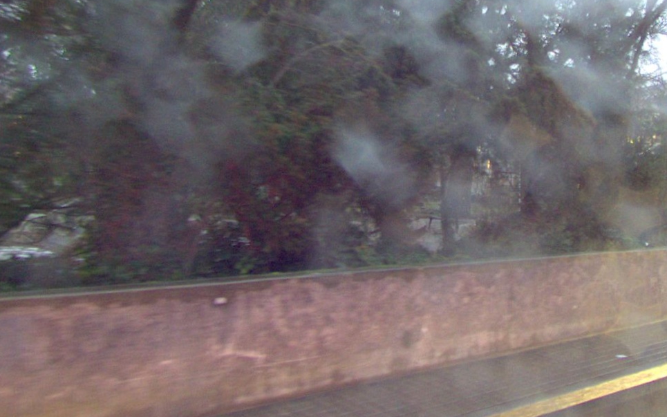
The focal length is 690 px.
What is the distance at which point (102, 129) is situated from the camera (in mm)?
5939

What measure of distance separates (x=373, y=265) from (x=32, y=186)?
3474 millimetres

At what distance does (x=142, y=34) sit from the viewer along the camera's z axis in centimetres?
819

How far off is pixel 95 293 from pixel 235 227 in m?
1.52

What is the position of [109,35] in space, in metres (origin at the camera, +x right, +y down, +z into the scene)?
(-2.14, -1.60, 6.81)

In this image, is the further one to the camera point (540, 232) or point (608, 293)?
point (540, 232)

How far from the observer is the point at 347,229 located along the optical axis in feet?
23.0

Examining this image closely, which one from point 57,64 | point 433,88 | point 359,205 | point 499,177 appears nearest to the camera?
point 57,64

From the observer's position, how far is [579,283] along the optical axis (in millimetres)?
6649

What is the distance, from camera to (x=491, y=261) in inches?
321

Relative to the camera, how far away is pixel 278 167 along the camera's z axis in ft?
23.4

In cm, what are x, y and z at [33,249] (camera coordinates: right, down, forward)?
(-291, 39, 700)

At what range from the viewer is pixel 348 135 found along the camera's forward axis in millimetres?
6315

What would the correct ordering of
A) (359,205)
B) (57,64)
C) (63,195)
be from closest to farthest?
(63,195) < (57,64) < (359,205)

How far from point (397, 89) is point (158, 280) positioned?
12.1 ft

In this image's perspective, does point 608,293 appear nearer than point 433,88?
Yes

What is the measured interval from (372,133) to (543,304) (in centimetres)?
227

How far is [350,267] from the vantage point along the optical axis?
21.9ft

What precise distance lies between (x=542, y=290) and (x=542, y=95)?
102 inches

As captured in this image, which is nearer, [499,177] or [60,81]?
[60,81]

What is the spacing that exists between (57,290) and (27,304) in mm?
1041

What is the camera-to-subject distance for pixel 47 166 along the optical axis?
6932 millimetres

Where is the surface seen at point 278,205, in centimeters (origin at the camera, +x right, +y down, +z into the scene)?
(-48, -3, 624)
